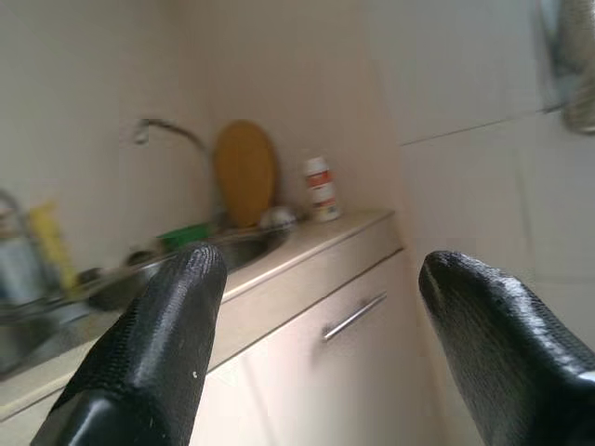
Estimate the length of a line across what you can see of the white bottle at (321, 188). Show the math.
Actual size ~ 5.3 cm
Edge pixels: (310, 191), (334, 186)
Size in pixels = sqrt((334 - 310)**2 + (191 - 186)**2) = 25 px
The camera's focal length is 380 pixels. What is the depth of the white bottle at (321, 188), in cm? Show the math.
Depth = focal length * actual size / size in pixels = 380 * 5.3 / 25 = 80.6 cm
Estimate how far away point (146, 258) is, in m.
0.908
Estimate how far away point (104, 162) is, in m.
0.912
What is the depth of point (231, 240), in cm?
89.0
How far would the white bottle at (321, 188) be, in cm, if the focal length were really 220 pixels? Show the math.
Depth = focal length * actual size / size in pixels = 220 * 5.3 / 25 = 46.6 cm
